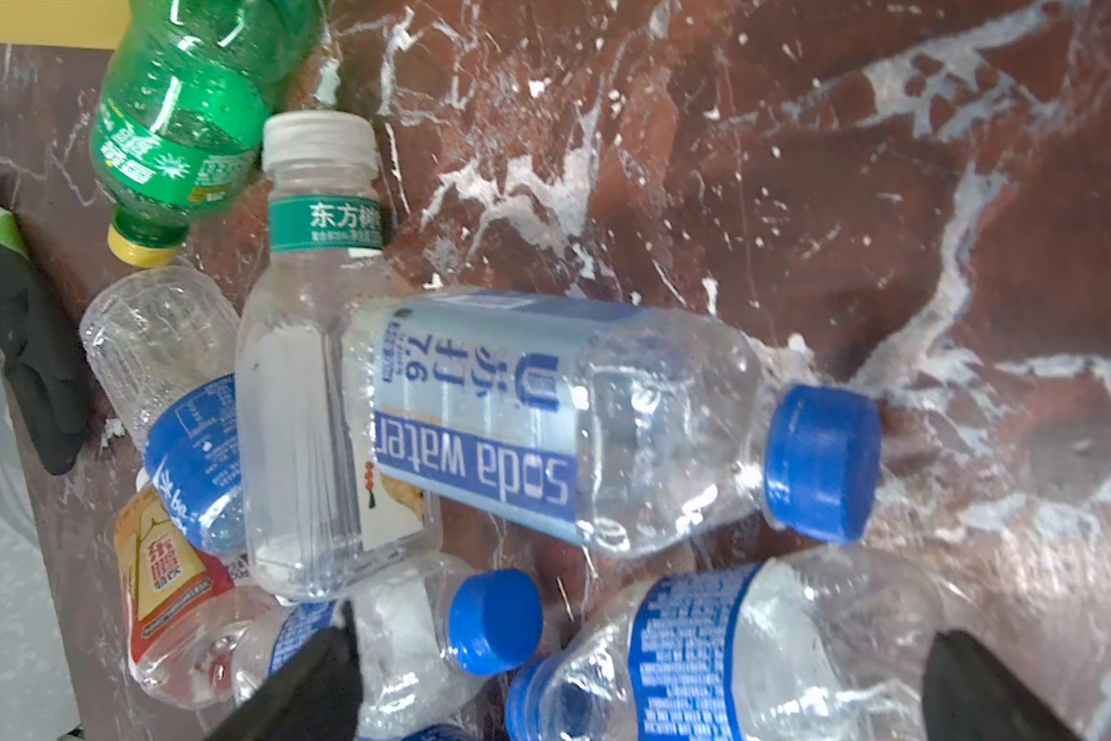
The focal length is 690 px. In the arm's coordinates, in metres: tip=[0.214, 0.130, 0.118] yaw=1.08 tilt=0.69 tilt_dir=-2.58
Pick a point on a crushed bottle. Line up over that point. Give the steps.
Crushed bottle: pixel (737, 700)
Where the gripper would land: (806, 475)
Gap right in the picture ≈ -0.015 m
Gap up in the picture ≈ -0.055 m
Picture right, in the arm's axes = (cos(yaw), sin(yaw)) = (cos(1.08), sin(1.08)) = (0.471, 0.882)
Picture up, in the arm's axes = (-sin(yaw), cos(yaw)) = (-0.882, 0.471)
Move = gap right × picture right + gap up × picture up = -0.015 × (0.471, 0.882) + (-0.055) × (-0.882, 0.471) = (0.041, -0.039) m
Target = tip + move = (0.214, 0.130) + (0.041, -0.039) = (0.255, 0.091) m
Length of the move = √(0.041² + (-0.039)²) = 0.057 m
Already lined up (within 0.02 m)? 0.057 ≥ 0.02, so no
